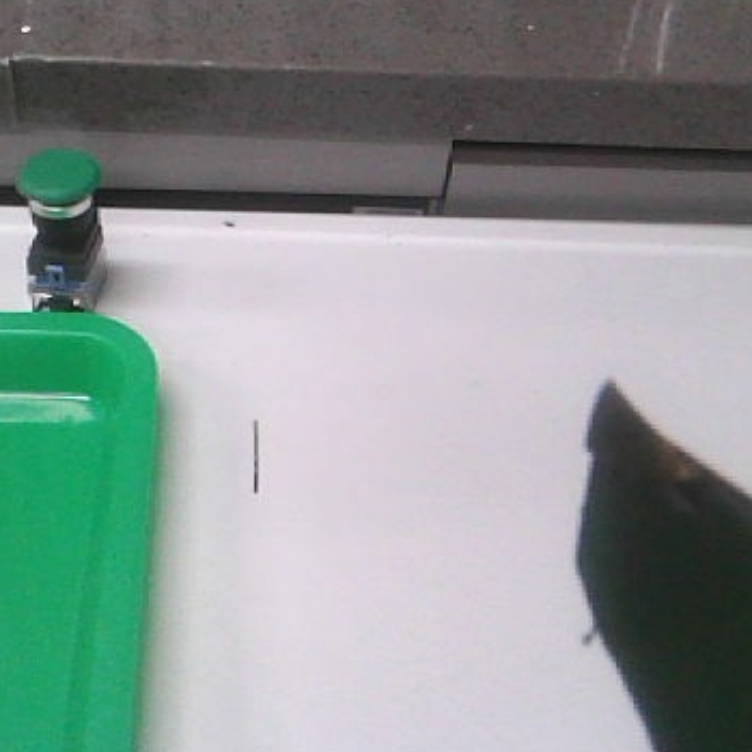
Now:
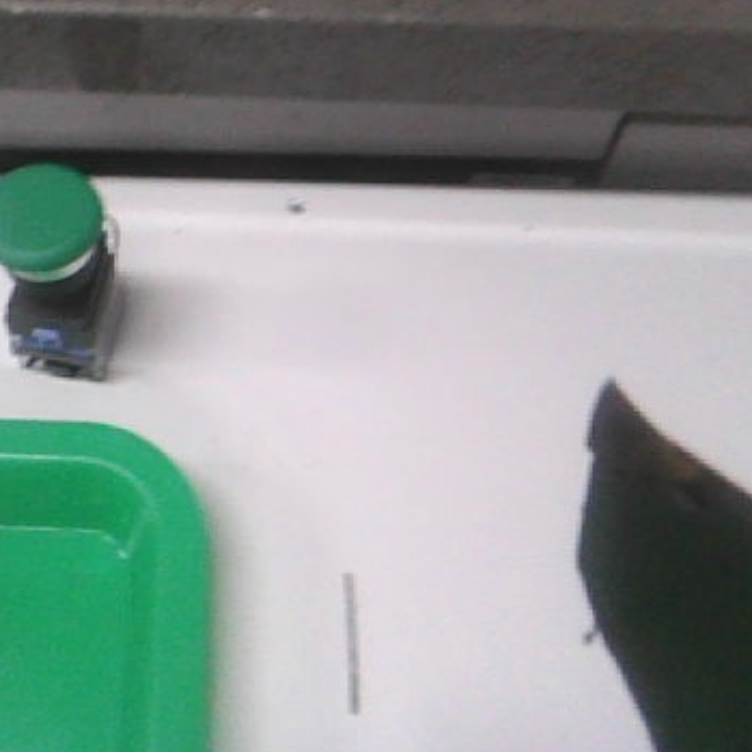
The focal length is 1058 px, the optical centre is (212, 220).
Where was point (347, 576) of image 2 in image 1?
[256, 420]
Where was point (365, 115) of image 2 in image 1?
[279, 152]
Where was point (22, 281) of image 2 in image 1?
[42, 221]
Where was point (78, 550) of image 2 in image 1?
[74, 403]
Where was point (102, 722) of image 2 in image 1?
[88, 496]
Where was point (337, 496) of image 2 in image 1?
[254, 379]
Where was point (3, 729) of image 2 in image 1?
[20, 499]
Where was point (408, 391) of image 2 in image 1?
[306, 321]
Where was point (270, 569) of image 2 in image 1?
[207, 417]
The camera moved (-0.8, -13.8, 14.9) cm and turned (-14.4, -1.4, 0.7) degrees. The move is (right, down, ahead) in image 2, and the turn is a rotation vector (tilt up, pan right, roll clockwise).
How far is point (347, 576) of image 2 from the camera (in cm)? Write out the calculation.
In image 1: (256, 420)
Lens distortion: small
With the camera's turn undone = (256, 420) rotated by (14.4, 1.4, -0.7) degrees = (282, 151)
Disparity in y = 151 − 576 = -425 px
Pixels from centre = 151 − 220 = -69 px
Depth = (focal length × move down − pixels from centre × move ahead) / disparity = (1058 × (-13.8) − (-69) × 14.9) / (-425) = (-14600.4 − (-1028.1)) / (-425) = -13572.3 / (-425) = 31.9 cm
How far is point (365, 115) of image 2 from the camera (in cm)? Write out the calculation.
In image 1: (279, 152)
Lens distortion: small
With the camera's turn undone = (279, 152) rotated by (14.4, 1.4, -0.7) degrees = (307, -127)
Disparity in y = -127 − 115 = -242 px
Pixels from centre = -127 − 220 = -347 px
Depth = (focal length × move down − pixels from centre × move ahead) / disparity = (1058 × (-13.8) − (-347) × 14.9) / (-242) = (-14600.4 − (-5170.3)) / (-242) = -9430.1 / (-242) = 39.0 cm
